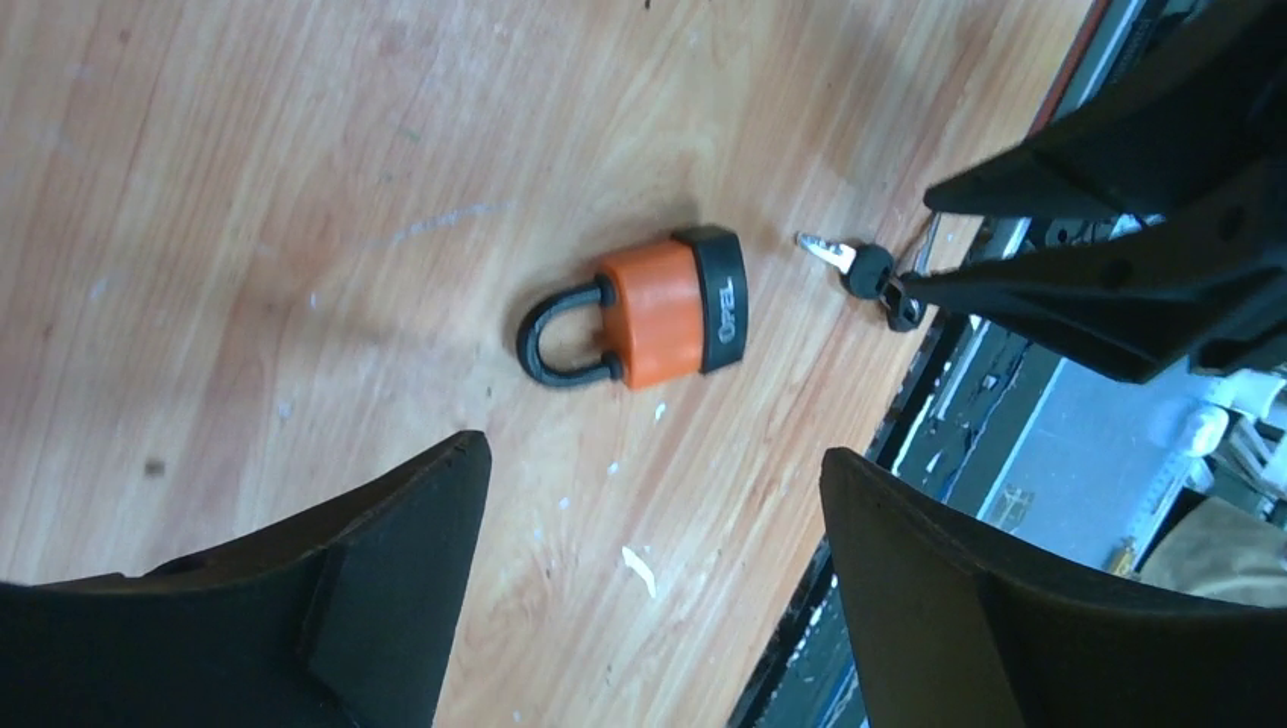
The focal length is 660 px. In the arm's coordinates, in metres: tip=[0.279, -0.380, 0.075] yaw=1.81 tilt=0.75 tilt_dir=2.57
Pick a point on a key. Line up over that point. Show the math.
Key: at (864, 264)
Where the gripper would land: (544, 371)
Error right in the picture: about 0.140 m
Error up in the picture: about 0.015 m
Picture right, in the arm's axes = (cos(yaw), sin(yaw)) = (cos(1.81), sin(1.81)) = (-0.237, 0.972)
Picture up, in the arm's axes = (-sin(yaw), cos(yaw)) = (-0.972, -0.237)
Move = error right * picture right + error up * picture up = 0.140 * (-0.237, 0.972) + 0.015 * (-0.972, -0.237) = (-0.048, 0.133) m
New position = tip + move = (0.279, -0.380) + (-0.048, 0.133) = (0.231, -0.247) m
Distance to move = sqrt((-0.048)^2 + 0.133^2) = 0.141 m
Lined up before moving (within 0.02 m)? 0.141 >= 0.02, so no
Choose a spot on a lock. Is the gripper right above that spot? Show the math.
Lock: at (668, 287)
Where the gripper would land: (544, 371)
Error right in the picture: about 0.035 m
Error up in the picture: about 0.023 m
Picture right, in the arm's axes = (cos(yaw), sin(yaw)) = (cos(1.81), sin(1.81)) = (-0.237, 0.972)
Picture up, in the arm's axes = (-sin(yaw), cos(yaw)) = (-0.972, -0.237)
Move = error right * picture right + error up * picture up = 0.035 * (-0.237, 0.972) + 0.023 * (-0.972, -0.237) = (-0.031, 0.029) m
New position = tip + move = (0.279, -0.380) + (-0.031, 0.029) = (0.248, -0.351) m
Distance to move = sqrt((-0.031)^2 + 0.029^2) = 0.042 m
Lined up (within 0.02 m)? 0.042 >= 0.02, so no
